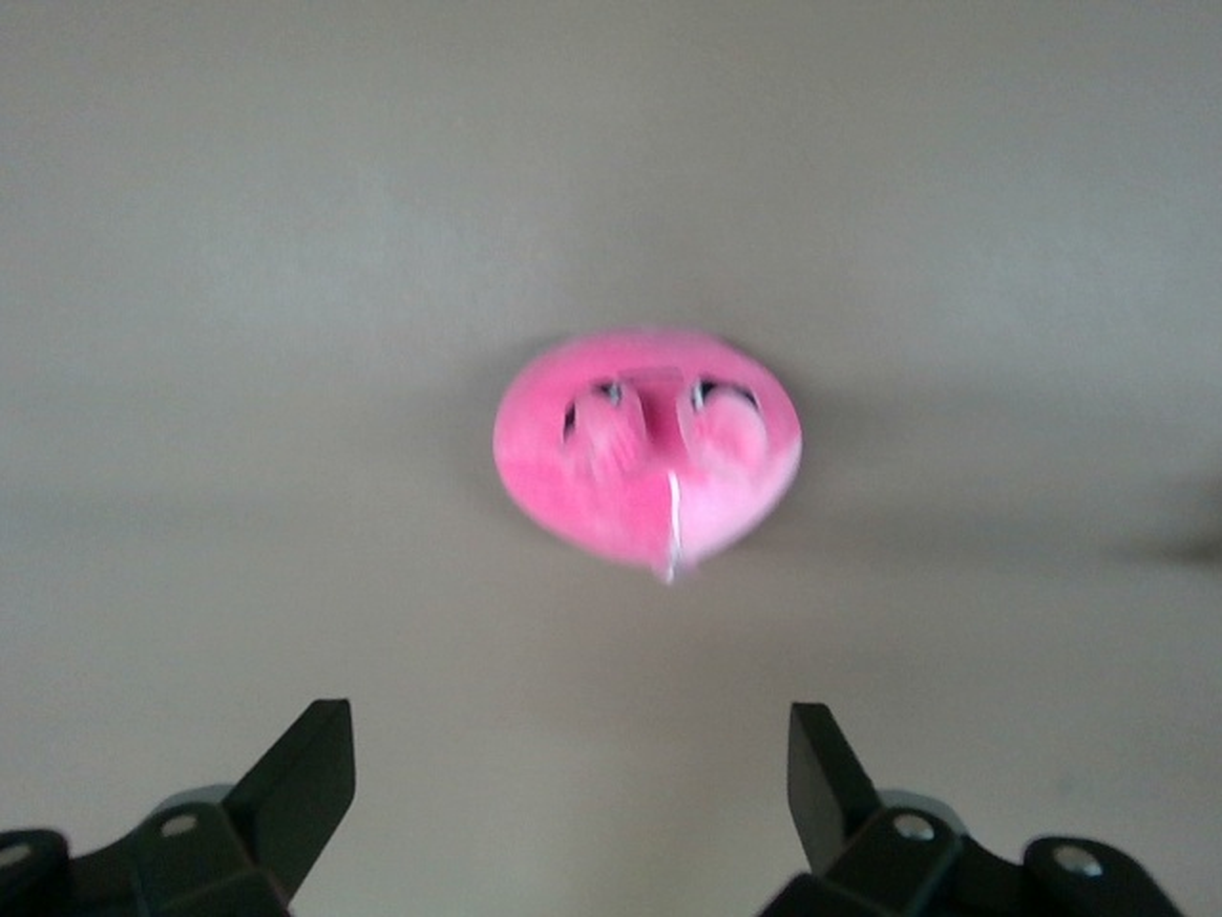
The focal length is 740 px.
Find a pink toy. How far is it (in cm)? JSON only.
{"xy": [646, 444], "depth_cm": 38.4}
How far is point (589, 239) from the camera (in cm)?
51.5
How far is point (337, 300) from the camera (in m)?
0.529
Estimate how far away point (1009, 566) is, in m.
0.546
